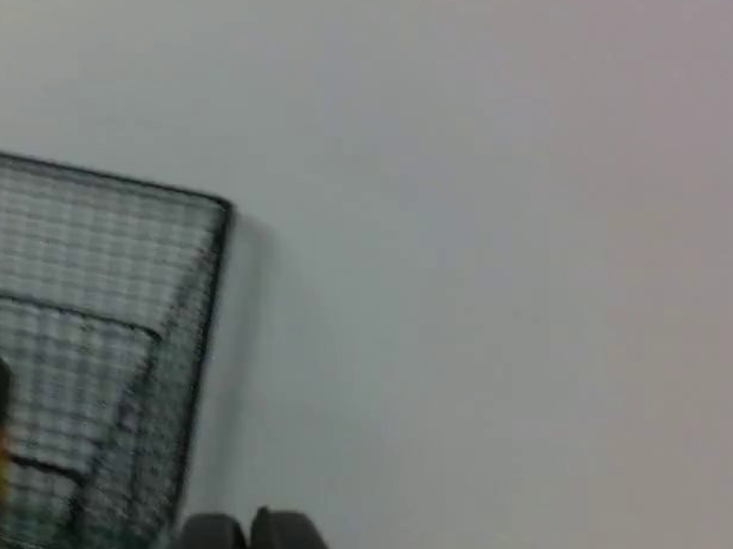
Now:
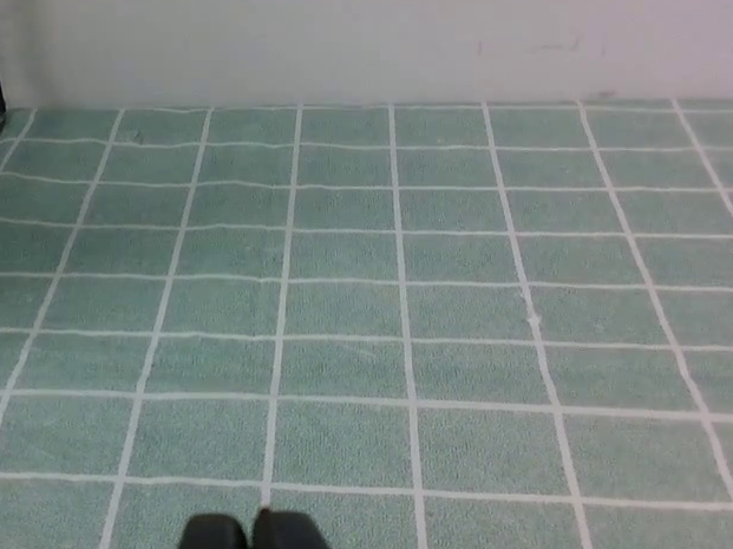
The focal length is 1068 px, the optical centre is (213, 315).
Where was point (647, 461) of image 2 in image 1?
out of view
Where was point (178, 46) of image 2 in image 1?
[336, 544]
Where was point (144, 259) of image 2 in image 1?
out of view
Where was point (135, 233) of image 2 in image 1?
out of view
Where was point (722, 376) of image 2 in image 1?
out of view
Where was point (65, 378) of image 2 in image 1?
out of view
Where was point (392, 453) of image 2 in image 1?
out of view
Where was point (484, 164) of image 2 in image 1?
out of view
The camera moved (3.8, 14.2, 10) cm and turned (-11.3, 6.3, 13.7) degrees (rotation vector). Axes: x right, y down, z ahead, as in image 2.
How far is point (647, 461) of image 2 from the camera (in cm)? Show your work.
Same point in image 1: out of view, so can't triangulate
Estimated depth: about 34.6 cm
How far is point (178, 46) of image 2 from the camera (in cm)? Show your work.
Same point in image 1: (336, 544)
Lens distortion: small
Corrected for the turn = (336, 544) rotated by (11.3, -6.3, -13.7) degrees = (242, 310)
Shift in y = 310 - 46 = 264 px
Pixels from centre = 310 - 315 = -5 px
Depth = (focal length * move down - pixels from centre * move ahead) / shift = (1068 * 14.2 - (-5) * 10) / 264 = (15165.6 - (-50)) / 264 = 15215.6 / 264 = 57.6 cm
